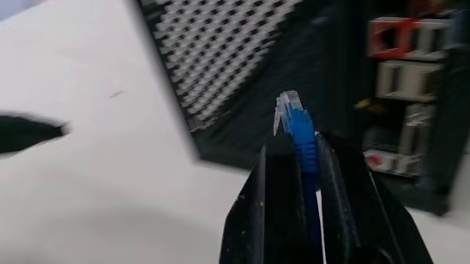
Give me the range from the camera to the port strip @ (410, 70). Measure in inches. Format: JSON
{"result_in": 6.4}
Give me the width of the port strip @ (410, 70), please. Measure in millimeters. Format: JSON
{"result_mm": 28}
